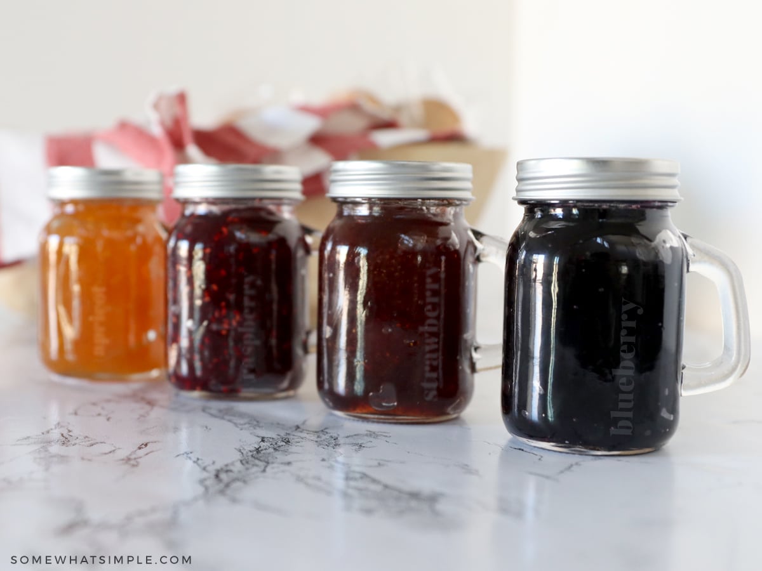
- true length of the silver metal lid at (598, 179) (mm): 54
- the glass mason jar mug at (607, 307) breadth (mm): 79
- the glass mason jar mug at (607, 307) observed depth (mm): 454
